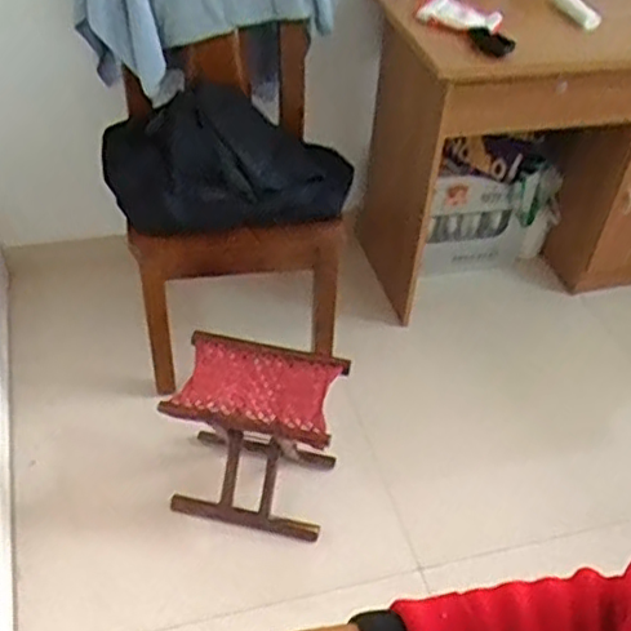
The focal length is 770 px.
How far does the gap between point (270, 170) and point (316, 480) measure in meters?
0.68

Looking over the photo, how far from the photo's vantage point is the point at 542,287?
227.1cm

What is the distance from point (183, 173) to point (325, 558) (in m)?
0.87

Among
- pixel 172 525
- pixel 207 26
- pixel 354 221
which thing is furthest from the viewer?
pixel 354 221

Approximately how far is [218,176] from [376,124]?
580 millimetres

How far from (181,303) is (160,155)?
1.055ft

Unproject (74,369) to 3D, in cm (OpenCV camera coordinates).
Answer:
(-56.5, 13.0, 182.2)

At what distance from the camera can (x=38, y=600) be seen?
1.49 m

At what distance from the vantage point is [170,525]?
1.60 meters

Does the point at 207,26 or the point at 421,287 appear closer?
the point at 207,26

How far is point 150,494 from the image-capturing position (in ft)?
5.39

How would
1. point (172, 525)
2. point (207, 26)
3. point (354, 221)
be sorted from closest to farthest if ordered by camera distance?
point (172, 525)
point (207, 26)
point (354, 221)

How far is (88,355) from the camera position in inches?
71.27

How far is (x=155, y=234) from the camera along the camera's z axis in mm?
1618

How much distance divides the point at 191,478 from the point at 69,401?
376 millimetres

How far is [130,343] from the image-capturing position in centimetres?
179.2

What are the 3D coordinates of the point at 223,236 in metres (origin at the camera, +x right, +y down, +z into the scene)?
(-0.191, -0.162, 1.652)

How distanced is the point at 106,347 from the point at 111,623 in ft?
2.03

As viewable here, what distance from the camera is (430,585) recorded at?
59.18 inches

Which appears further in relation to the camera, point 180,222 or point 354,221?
point 354,221

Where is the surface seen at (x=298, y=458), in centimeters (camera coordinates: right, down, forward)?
(-3.6, 31.3, 165.8)

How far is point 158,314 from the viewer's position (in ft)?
5.70

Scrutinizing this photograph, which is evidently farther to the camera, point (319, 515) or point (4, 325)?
point (4, 325)
